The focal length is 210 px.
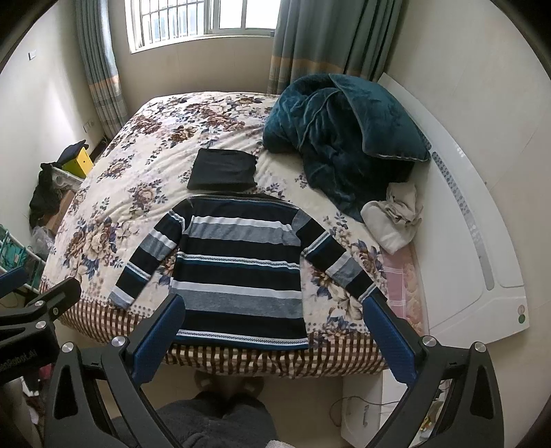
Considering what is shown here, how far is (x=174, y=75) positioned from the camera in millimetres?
1407

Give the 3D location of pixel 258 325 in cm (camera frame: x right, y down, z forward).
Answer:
(-5.0, 28.7, 63.5)

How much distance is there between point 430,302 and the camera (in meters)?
0.708

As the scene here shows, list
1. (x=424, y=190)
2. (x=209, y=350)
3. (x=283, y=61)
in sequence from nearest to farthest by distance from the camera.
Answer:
(x=209, y=350), (x=424, y=190), (x=283, y=61)

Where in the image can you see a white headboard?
(472, 221)

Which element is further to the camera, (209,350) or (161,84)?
(161,84)

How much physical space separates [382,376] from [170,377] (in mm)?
1071

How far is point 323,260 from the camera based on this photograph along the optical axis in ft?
2.617

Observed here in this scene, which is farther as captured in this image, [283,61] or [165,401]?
[283,61]

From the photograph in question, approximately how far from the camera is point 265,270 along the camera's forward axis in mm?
735

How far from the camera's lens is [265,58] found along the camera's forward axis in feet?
4.259

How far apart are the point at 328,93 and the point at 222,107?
2.467 feet

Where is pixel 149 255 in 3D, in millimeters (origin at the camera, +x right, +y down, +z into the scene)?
(-477, 76, 711)

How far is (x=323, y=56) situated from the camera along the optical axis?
1.194 m

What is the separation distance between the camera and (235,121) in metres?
1.187

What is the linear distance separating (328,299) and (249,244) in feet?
1.152

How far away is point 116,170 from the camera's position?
0.932 meters

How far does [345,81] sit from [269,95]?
66.8 centimetres
